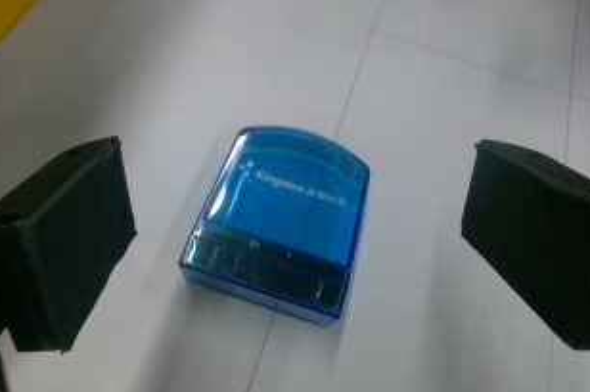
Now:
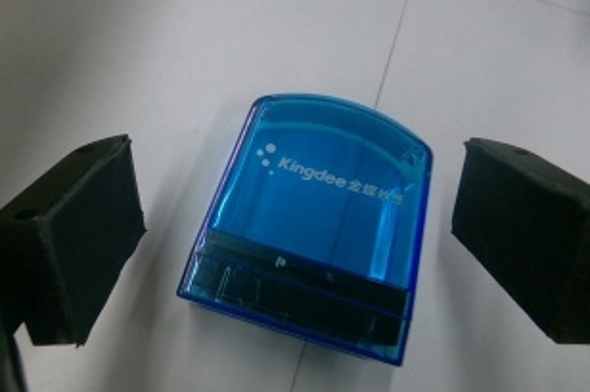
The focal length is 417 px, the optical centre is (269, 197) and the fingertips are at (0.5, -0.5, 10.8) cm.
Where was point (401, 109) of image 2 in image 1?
[354, 140]
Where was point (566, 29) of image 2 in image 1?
[485, 83]
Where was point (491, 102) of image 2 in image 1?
[426, 135]
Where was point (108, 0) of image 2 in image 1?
[130, 55]
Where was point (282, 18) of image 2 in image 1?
[263, 70]
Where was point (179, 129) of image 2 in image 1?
[181, 152]
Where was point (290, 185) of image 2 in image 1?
[264, 191]
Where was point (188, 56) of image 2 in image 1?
[189, 98]
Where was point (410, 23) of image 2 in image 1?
[364, 76]
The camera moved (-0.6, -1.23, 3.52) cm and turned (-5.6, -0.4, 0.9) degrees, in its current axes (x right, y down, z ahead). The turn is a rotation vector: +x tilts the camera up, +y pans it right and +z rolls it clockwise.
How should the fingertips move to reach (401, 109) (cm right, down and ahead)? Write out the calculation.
Same point in image 1: (354, 140)
Lens distortion: small
With the camera's turn undone = (354, 140) rotated by (5.6, 0.4, -0.9) degrees = (357, 96)
Disparity in x = 357 - 401 = -44 px
Pixels from centre = 357 - 269 = 88 px
Depth = (focal length * move right - pixels from centre * move ahead) / disparity = (417 * (-0.6) - 88 * 3.52) / (-44) = (-250.2 - 309.76) / (-44) = -559.96 / (-44) = 12.7 cm
Right of the camera = (x - centre x) * depth / focal length = (401 - 269) * 12.7 / 417 = 4.0 cm
Down from the camera = (y - centre y) * depth / focal length = (109 - 197) * 12.7 / 417 = -2.7 cm
From the fingertips = (right, down, depth) - fingertips = (4.0, -2.7, 12.7) - (0.5, -0.5, 10.8) = (3.5, -2.2, 1.9) cm
Between the fingers? no
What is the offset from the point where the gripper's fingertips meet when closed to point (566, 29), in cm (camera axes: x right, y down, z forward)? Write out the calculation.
Same point in image 1: (485, 83)
Lens distortion: small
With the camera's turn undone = (485, 83) rotated by (5.6, 0.4, -0.9) degrees = (494, 34)
Disparity in x = 494 - 566 = -72 px
Pixels from centre = 494 - 269 = 225 px
Depth = (focal length * move right - pixels from centre * move ahead) / disparity = (417 * (-0.6) - 225 * 3.52) / (-72) = (-250.2 - 792) / (-72) = -1042.2 / (-72) = 14.5 cm
Right of the camera = (x - centre x) * depth / focal length = (566 - 269) * 14.5 / 417 = 10.3 cm
Down from the camera = (y - centre y) * depth / focal length = (29 - 197) * 14.5 / 417 = -5.8 cm
From the fingertips = (right, down, depth) - fingertips = (10.3, -5.8, 14.5) - (0.5, -0.5, 10.8) = (9.8, -5.3, 3.7) cm
Between the fingers? no
